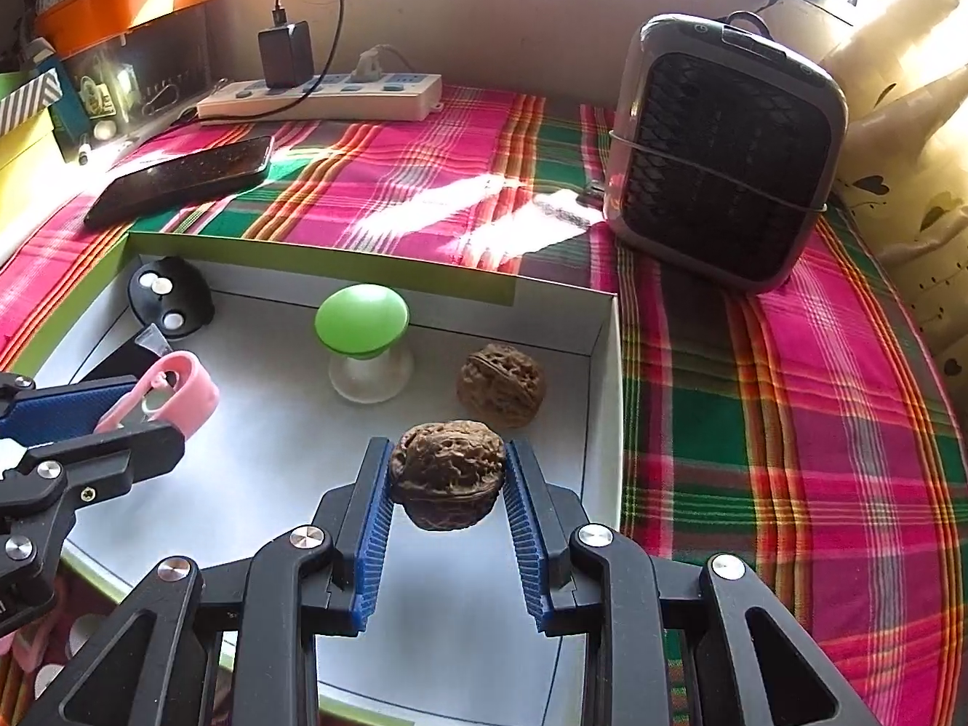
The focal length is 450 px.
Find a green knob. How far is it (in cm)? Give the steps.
Pixel: (361, 321)
Opposite edges: (315, 321), (408, 321)
Apparent span = 408 - 315 = 93 px
Real span: about 3.3 cm
Distance = focal length * real span / apparent span = 450 * 3.3 / 93 = 16.0 cm
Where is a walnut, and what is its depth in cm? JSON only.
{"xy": [446, 473], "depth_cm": 10.3}
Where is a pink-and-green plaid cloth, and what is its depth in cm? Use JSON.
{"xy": [793, 436], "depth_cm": 15.2}
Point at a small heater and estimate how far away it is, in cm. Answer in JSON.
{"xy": [729, 128], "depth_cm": 15.7}
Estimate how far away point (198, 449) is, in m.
0.15
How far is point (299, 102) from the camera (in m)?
0.36
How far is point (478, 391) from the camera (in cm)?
14.7
